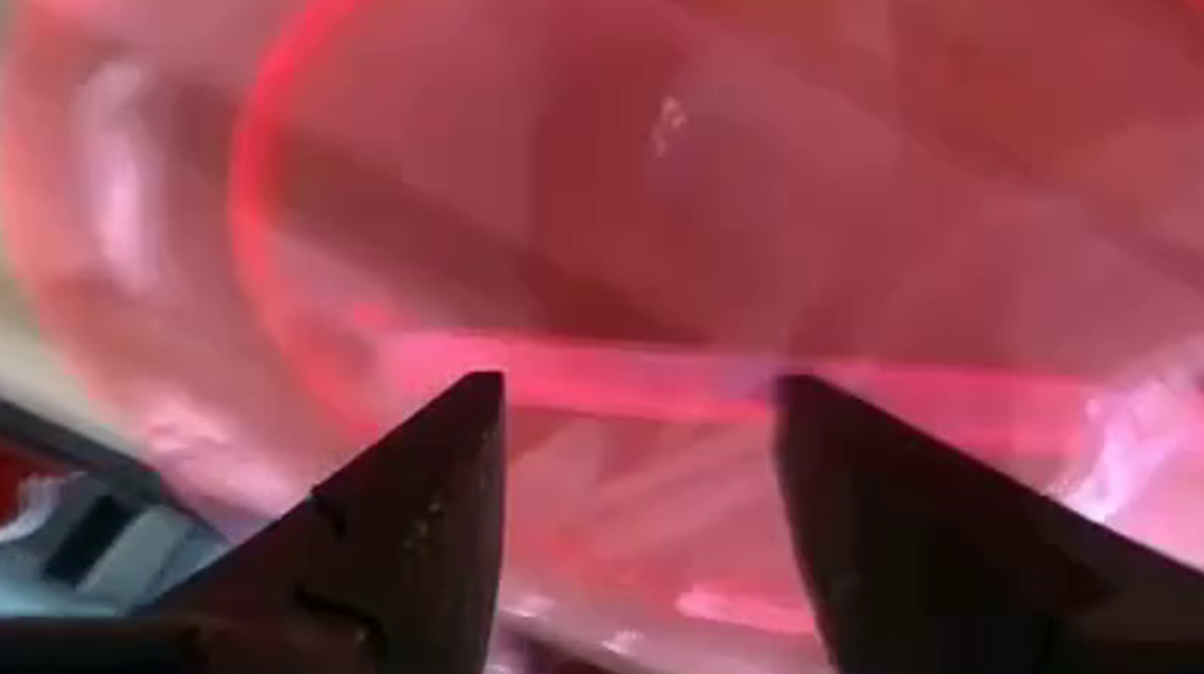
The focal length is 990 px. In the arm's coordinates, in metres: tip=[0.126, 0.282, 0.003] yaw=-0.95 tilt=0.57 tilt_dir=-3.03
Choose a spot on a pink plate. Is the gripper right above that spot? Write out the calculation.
Pink plate: at (791, 185)
Where the gripper would land: (697, 293)
Error right in the image: about 0.008 m
Error up in the image: about 0.018 m
Image right, in the arm's axes = (cos(yaw), sin(yaw)) = (cos(-0.95), sin(-0.95)) = (0.582, -0.813)
Image up, in the arm's axes = (-sin(yaw), cos(yaw)) = (0.813, 0.582)
Move = error right * image right + error up * image up = 0.008 * (0.582, -0.813) + 0.018 * (0.813, 0.582) = (0.019, 0.004) m
New position = tip + move = (0.126, 0.282) + (0.019, 0.004) = (0.145, 0.286) m
Length of the move = sqrt(0.019^2 + 0.004^2) = 0.019 m
Lined up (within 0.02 m)? 0.019 < 0.02, so yes
